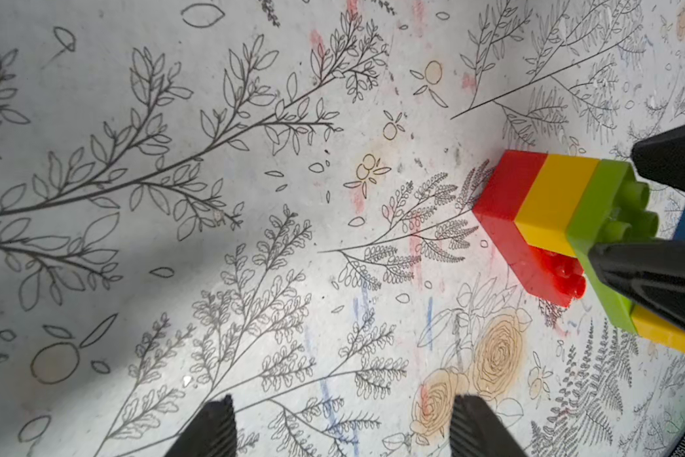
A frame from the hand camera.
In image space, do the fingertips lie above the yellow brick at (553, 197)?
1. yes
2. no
2.
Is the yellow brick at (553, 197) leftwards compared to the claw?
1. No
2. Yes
1.
